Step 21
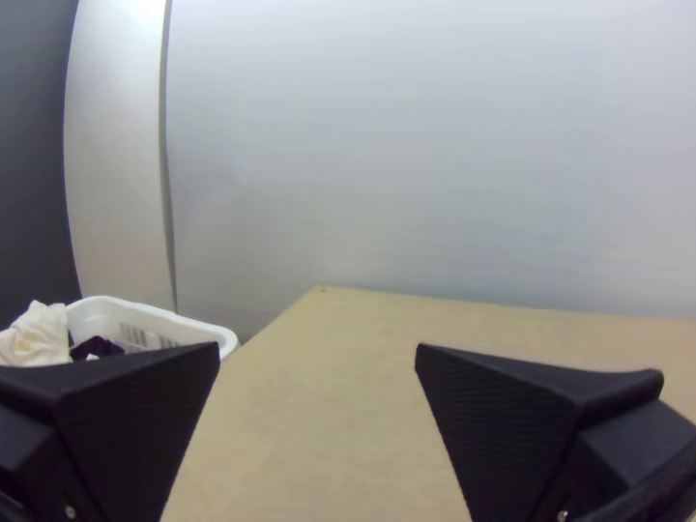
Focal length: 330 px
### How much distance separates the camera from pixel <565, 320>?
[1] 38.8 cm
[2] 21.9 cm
[1] 38.8 cm

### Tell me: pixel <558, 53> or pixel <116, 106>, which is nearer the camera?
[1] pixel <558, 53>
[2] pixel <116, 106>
[1] pixel <558, 53>

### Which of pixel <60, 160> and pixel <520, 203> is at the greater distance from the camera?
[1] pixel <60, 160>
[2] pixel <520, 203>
[1] pixel <60, 160>

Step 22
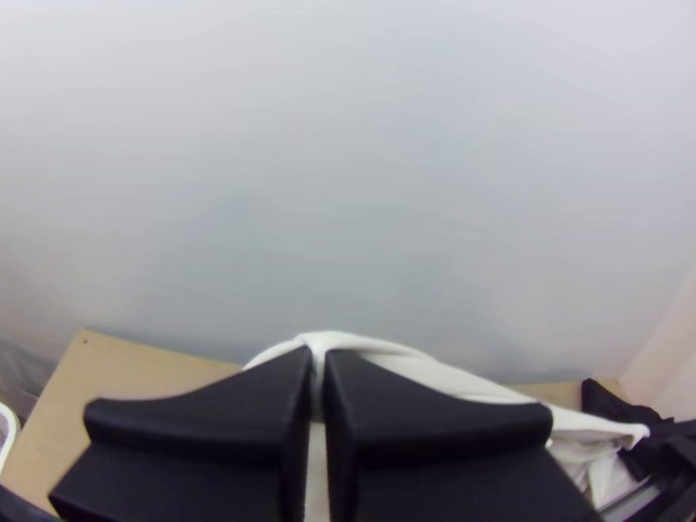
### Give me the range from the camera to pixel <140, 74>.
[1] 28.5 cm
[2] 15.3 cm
[1] 28.5 cm

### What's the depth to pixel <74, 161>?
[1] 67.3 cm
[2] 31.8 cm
[2] 31.8 cm

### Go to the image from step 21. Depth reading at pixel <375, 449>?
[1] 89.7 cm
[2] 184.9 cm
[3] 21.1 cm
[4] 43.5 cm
[3] 21.1 cm

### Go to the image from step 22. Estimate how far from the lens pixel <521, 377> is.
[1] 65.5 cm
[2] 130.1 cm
[1] 65.5 cm

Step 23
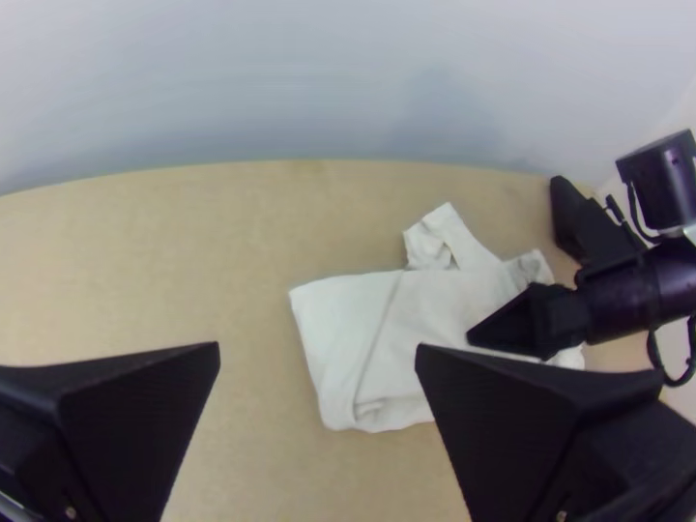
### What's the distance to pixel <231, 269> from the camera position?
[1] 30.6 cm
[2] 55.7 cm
[1] 30.6 cm

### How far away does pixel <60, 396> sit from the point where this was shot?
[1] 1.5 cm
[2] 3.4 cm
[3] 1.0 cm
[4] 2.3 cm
[2] 3.4 cm

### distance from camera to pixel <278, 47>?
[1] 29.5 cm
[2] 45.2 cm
[1] 29.5 cm

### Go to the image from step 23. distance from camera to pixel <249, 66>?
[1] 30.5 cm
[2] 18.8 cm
[1] 30.5 cm

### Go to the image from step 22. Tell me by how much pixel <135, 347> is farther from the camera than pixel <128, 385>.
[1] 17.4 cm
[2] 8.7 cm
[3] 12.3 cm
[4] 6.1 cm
[4] 6.1 cm

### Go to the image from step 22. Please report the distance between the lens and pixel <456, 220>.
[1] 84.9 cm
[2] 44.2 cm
[2] 44.2 cm

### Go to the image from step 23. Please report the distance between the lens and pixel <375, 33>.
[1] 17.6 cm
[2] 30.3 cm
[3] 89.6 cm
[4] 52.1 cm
[2] 30.3 cm

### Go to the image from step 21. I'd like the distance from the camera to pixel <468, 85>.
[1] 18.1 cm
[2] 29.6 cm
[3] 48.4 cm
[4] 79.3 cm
[3] 48.4 cm

